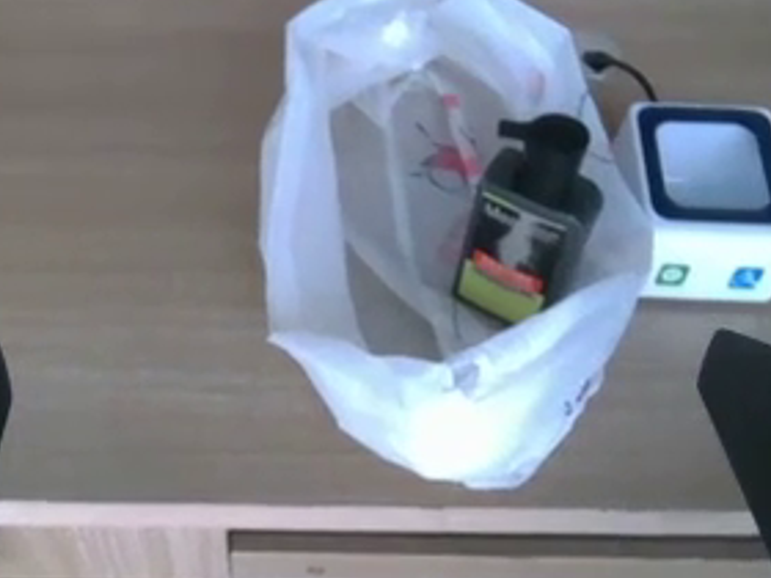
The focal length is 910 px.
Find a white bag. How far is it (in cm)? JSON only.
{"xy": [422, 59], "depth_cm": 59.3}
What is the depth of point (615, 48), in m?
0.686
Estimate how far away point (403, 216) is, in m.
0.580
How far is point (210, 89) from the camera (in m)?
0.657
